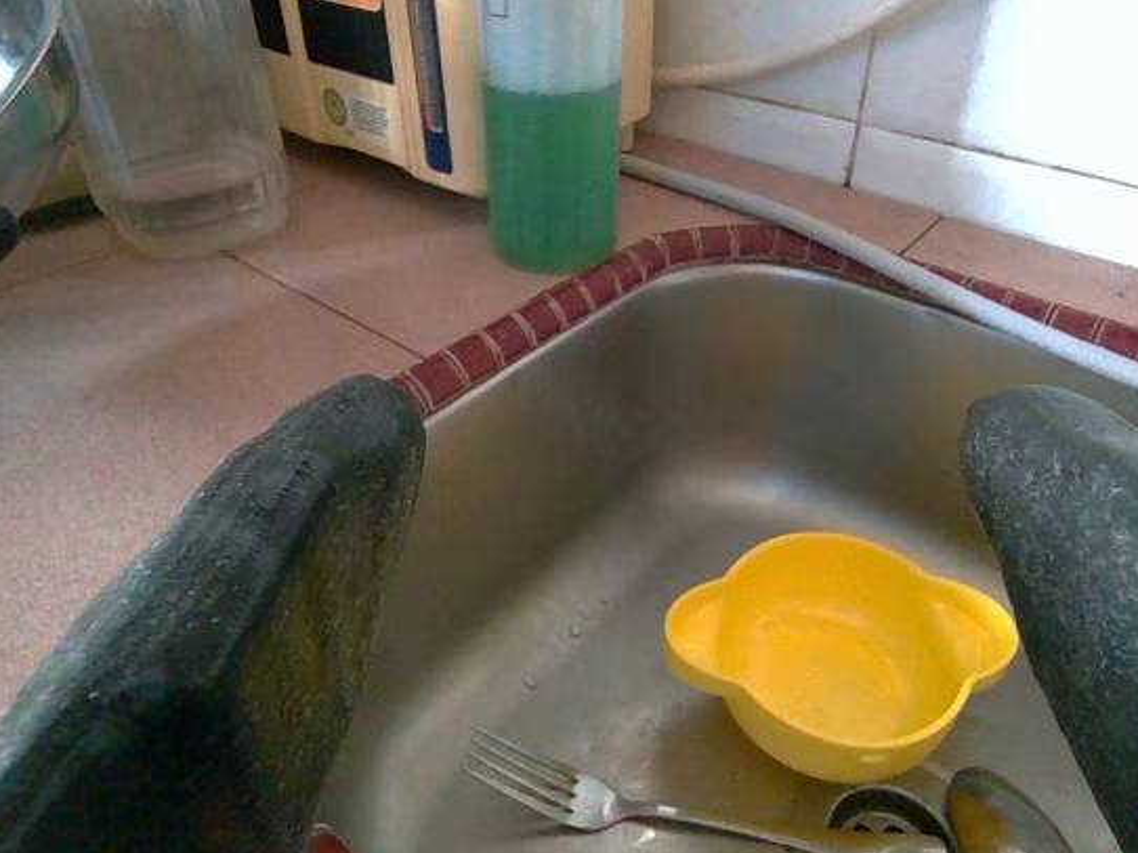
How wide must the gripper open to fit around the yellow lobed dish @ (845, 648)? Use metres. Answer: 0.107 m, roughly.
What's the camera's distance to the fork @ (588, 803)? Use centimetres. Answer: It's 33.9 cm away.
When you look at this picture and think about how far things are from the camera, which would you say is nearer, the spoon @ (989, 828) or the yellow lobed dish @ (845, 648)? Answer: The spoon is nearer.
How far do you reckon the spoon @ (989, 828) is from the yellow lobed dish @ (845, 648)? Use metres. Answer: Estimated: 0.085 m.
